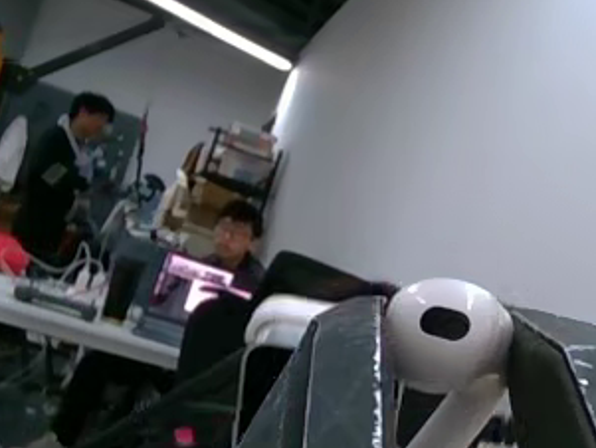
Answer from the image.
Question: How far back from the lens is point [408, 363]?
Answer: It's 9.7 centimeters away.

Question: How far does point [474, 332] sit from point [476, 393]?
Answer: Roughly 1.1 centimeters in a straight line.

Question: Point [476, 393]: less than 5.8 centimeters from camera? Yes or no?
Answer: no

